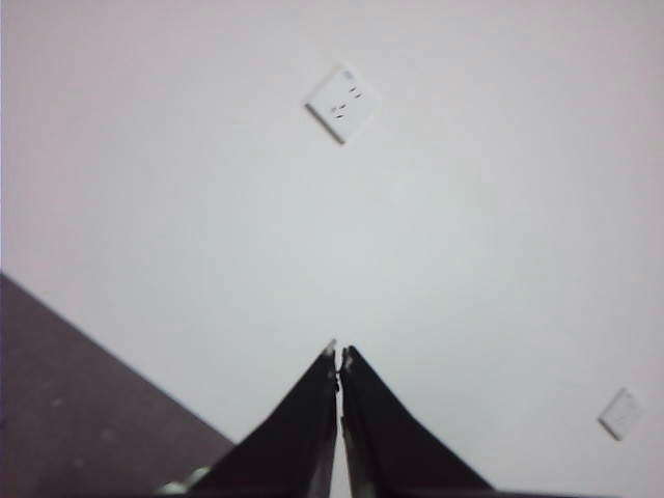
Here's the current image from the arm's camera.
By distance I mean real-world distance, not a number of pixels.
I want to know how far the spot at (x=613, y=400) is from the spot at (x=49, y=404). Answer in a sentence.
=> The spot at (x=613, y=400) and the spot at (x=49, y=404) sit about 98 centimeters from each other.
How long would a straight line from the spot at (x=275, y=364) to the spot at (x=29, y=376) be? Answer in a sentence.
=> Measured point to point, the spot at (x=275, y=364) and the spot at (x=29, y=376) are 36 centimeters apart.
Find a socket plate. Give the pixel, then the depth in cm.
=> (x=341, y=104), 78 centimeters
